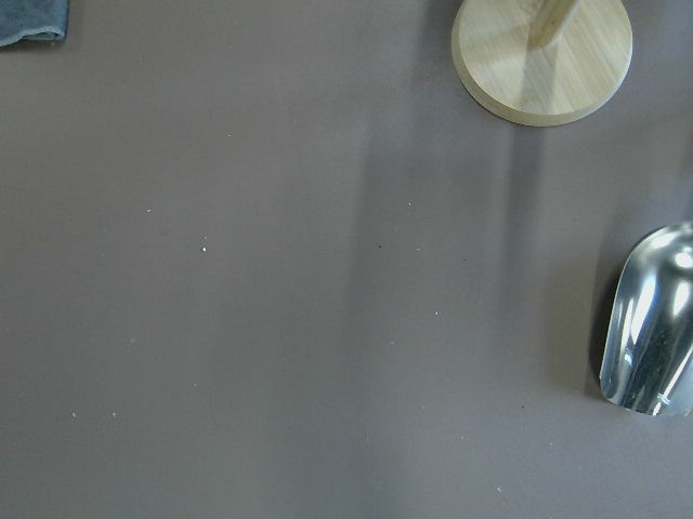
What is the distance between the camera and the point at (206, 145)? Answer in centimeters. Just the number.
43.8
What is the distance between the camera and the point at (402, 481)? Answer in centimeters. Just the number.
38.5
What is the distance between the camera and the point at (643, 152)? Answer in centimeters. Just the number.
41.0
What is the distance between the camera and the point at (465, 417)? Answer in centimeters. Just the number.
38.9
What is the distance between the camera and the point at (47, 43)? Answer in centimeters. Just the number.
46.5
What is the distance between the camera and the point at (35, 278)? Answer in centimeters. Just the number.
43.1
